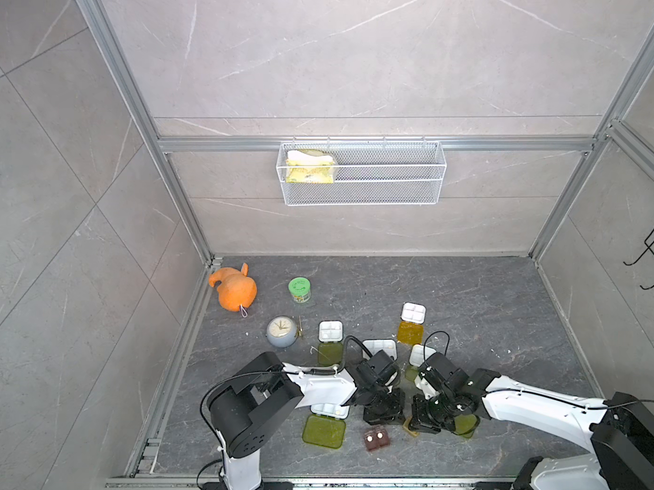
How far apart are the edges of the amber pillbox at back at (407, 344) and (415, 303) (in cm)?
13.7
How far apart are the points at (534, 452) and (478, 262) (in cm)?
62.4
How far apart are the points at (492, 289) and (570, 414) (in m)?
0.69
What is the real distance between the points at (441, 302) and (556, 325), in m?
0.35
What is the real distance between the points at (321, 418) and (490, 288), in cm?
68.6
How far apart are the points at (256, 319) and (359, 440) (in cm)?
47.4
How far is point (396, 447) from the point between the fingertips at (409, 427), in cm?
5.7
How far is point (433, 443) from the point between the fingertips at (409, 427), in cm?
7.3
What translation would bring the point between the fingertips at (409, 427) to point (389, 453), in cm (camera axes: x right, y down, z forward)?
-4.9, 5.8, -0.8
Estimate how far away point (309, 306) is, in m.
1.10
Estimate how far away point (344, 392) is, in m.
0.64
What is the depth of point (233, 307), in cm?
103.1
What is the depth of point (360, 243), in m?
1.22
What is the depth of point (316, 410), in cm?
87.0
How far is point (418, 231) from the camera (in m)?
1.19
